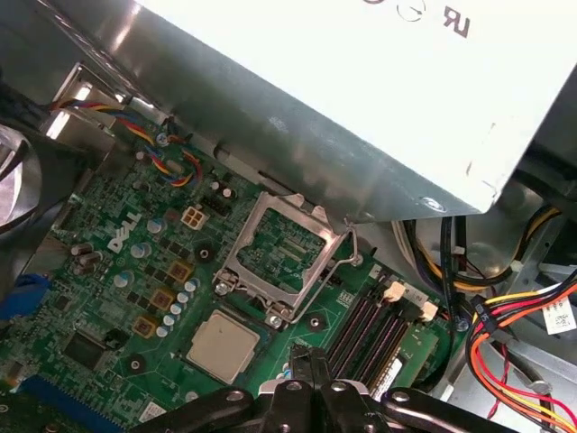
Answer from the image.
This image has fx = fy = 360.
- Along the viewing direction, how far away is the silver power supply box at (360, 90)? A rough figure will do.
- Depth: 7 cm.
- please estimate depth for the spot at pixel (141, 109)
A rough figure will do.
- Looks like 22 cm.
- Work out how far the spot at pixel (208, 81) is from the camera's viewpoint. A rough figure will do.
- It's roughly 9 cm from the lens.
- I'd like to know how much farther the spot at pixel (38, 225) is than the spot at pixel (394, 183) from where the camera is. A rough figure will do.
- Close to 7 cm.
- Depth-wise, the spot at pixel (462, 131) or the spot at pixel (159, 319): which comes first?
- The spot at pixel (462, 131) is closest.
